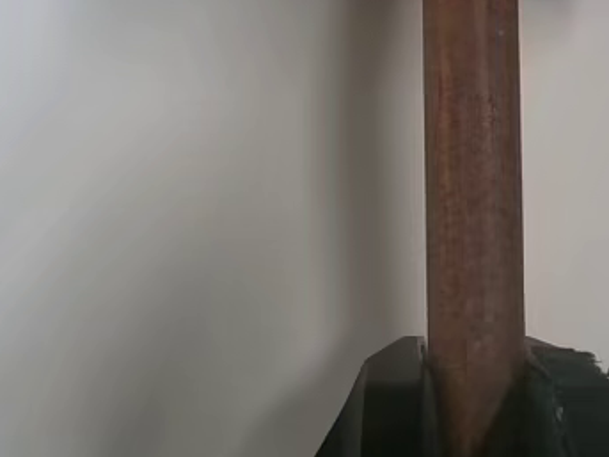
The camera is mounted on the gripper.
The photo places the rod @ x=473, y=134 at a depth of 8 centimetres.
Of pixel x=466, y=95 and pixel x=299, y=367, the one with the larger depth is pixel x=299, y=367.
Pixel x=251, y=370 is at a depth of 12 centimetres.
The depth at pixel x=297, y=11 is 14 centimetres.
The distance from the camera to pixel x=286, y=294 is 12 centimetres.
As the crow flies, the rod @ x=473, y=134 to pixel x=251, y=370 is 6 centimetres.
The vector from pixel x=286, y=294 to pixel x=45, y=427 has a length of 4 centimetres.
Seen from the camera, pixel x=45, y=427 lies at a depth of 12 centimetres.
